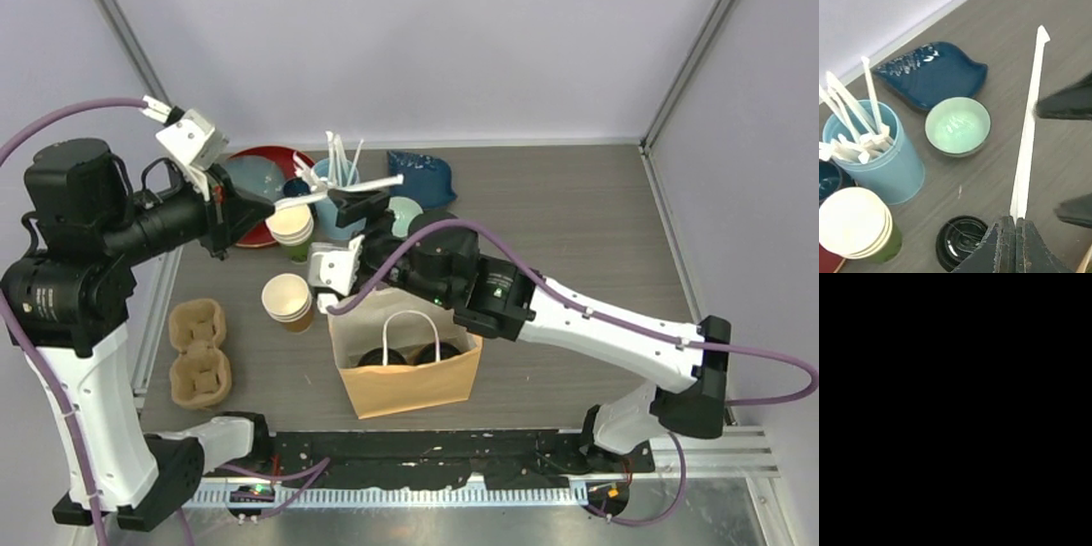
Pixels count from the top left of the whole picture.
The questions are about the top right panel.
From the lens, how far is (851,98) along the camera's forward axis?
0.56 metres

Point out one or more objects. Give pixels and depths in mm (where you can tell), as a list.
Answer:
- blue straw holder (877, 162): 541 mm
- paper-wrapped straw (1027, 125)

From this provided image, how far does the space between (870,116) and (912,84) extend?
18.1cm

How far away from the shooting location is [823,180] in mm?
685

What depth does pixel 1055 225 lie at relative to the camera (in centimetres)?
60.0

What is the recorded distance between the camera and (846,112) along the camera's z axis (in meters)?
0.56

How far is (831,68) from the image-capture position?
0.82 meters

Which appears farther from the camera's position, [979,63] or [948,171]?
[979,63]

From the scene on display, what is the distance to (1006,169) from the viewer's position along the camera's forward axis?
0.66 metres

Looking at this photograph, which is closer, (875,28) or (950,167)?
(950,167)

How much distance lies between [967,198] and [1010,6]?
45.4 cm

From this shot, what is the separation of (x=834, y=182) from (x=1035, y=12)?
1.750 feet

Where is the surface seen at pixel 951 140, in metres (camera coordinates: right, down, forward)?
(-0.005, 0.008, 0.679)

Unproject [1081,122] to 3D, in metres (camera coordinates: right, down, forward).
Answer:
(0.234, -0.026, 0.688)

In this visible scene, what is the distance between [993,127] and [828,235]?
340 millimetres

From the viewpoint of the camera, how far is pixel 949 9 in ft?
2.88

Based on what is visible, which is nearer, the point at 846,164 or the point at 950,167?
the point at 846,164

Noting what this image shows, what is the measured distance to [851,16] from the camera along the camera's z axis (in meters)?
0.77
